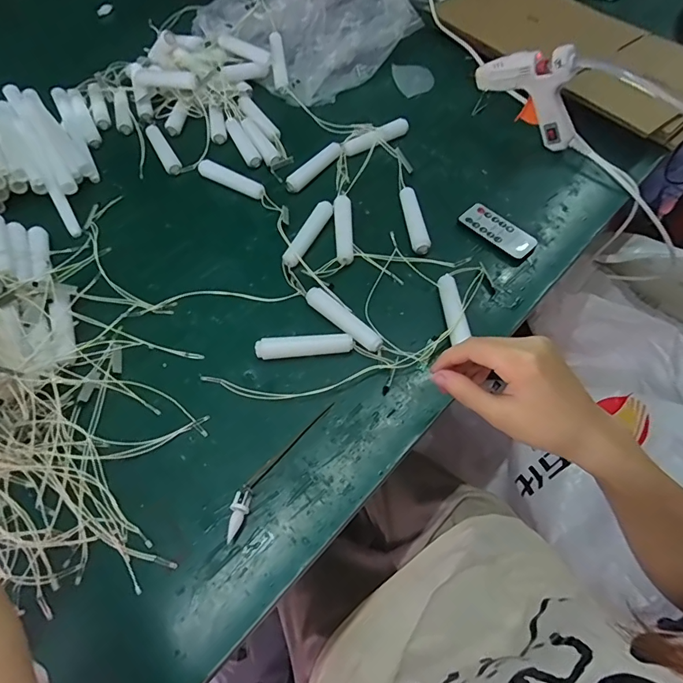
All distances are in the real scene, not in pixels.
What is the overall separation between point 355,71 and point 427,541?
26.33 inches

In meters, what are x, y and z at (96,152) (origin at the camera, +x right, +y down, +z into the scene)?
(-0.318, -0.245, 0.571)

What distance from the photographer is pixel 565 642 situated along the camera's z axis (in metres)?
0.30

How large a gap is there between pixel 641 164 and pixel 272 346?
61.5 centimetres

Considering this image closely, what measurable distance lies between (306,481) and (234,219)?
1.018 ft

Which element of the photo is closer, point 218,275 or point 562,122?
point 218,275

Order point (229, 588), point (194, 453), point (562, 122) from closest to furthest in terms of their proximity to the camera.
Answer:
point (229, 588)
point (194, 453)
point (562, 122)

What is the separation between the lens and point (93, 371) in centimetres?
40.5

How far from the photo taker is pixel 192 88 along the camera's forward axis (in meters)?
0.58

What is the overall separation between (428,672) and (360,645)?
11.6cm

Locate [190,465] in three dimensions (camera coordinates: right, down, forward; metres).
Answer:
(-0.127, 0.105, 0.371)

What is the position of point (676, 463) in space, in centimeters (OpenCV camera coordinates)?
(41.2, 15.0, 54.0)

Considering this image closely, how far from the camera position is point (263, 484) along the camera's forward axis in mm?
363

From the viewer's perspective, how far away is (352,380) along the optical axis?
40.6 cm

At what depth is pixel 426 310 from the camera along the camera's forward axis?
1.451ft

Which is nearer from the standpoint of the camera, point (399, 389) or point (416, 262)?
point (399, 389)

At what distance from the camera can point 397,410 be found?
15.47 inches

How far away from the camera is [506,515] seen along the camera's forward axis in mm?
597

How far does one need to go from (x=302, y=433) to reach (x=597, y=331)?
0.53 meters

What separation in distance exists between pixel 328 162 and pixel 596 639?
519mm

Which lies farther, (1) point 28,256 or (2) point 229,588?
(1) point 28,256

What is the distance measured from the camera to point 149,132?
0.58 metres

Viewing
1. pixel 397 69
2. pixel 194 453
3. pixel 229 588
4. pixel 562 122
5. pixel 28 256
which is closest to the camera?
pixel 229 588
